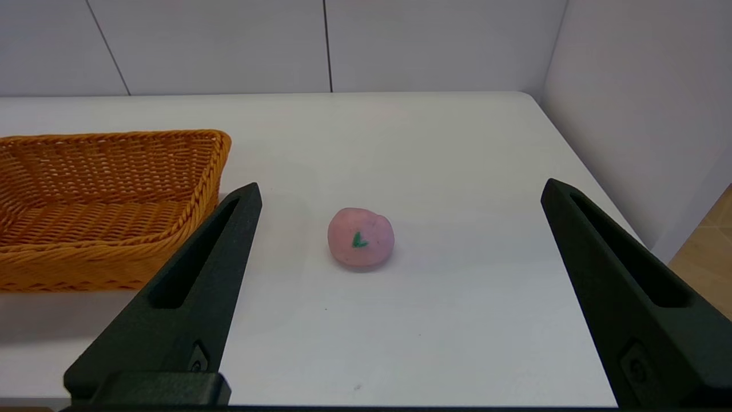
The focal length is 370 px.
Under 200 millimetres from the camera, the peach near 360,237?
No.
Nearer to camera: the spot at 120,332, or the spot at 251,80?
spot at 120,332
From this vantage point, how far off is the spot at 415,388? Answer in millimeters. Leave out the unit.
260
